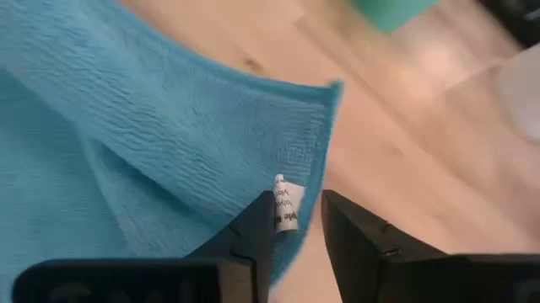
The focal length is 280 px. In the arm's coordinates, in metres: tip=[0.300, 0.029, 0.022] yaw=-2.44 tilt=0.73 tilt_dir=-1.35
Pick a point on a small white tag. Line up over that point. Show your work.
Small white tag: pixel (287, 204)
Spot straight below the gripper: (296, 199)
Error right in the image: about -0.004 m
Error up in the image: about -0.002 m
Image right, in the arm's axes = (cos(yaw), sin(yaw)) = (cos(-2.44), sin(-2.44)) = (-0.764, -0.645)
Image up, in the arm's axes = (-sin(yaw), cos(yaw)) = (0.645, -0.764)
Move = error right * image right + error up * image up = -0.004 * (-0.764, -0.645) + (-0.002) * (0.645, -0.764) = (0.002, 0.004) m
New position = tip + move = (0.300, 0.029) + (0.002, 0.004) = (0.302, 0.033) m
Length of the move = sqrt(0.002^2 + 0.004^2) = 0.004 m
Already lined up (within 0.02 m)? 0.004 < 0.02, so yes
